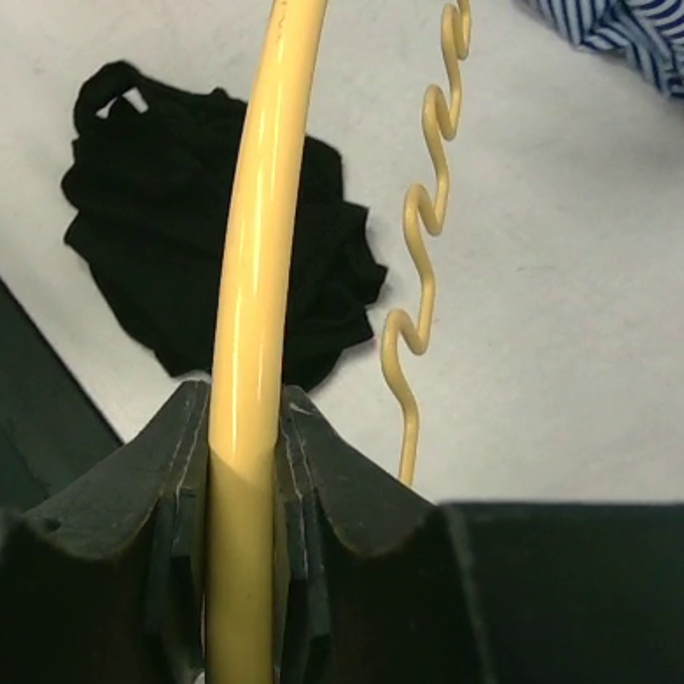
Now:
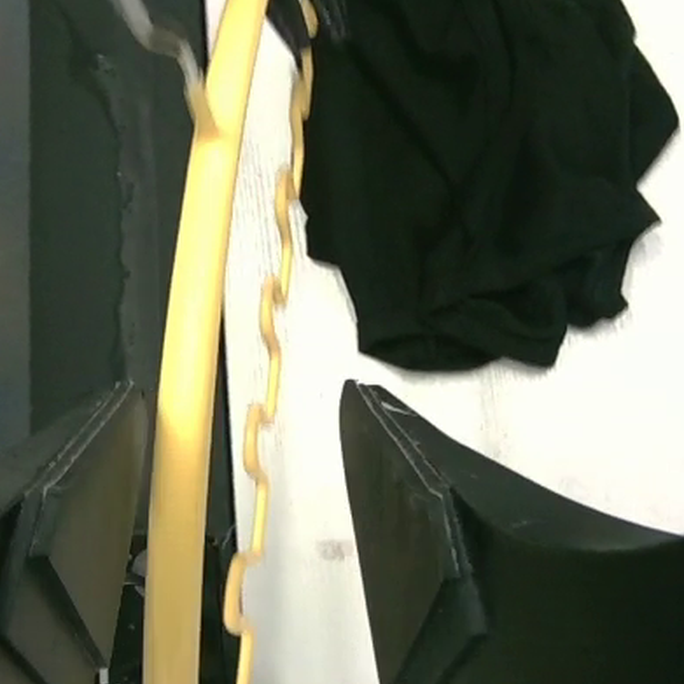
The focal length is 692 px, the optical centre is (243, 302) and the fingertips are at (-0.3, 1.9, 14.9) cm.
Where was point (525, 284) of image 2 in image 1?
[318, 294]
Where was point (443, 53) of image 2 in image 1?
[171, 190]
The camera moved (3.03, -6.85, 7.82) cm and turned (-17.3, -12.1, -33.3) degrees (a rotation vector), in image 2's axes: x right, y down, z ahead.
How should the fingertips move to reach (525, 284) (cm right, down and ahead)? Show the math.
Match in image 1: (318, 294)
Lens distortion: small
Corrected for the turn = (318, 294) rotated by (17.3, 12.1, 33.3) degrees = (524, 176)
Parallax in y = 176 − 284 = -108 px
Pixels from centre = 176 − 302 = -126 px
Depth = (focal length × move down − pixels from centre × move ahead) ÷ parallax = (692 × (-6.85) − (-126) × 7.82) ÷ (-108) = (-4740.2 − (-985.32)) ÷ (-108) = -3754.88 ÷ (-108) = 34.8 cm
Right of the camera = (x − centre x) × depth ÷ focal length = (525 − 243) × 34.8 ÷ 692 = 14.2 cm
Down from the camera = (y − centre y) × depth ÷ focal length = (284 − 302) × 34.8 ÷ 692 = -0.9 cm
Offset = (right, down, depth) − fingertips = (14.2, -0.9, 34.8) − (-0.3, 1.9, 14.9) = (14.5, -2.8, 19.9) cm
If I closed now, would that point be between the fingertips? no
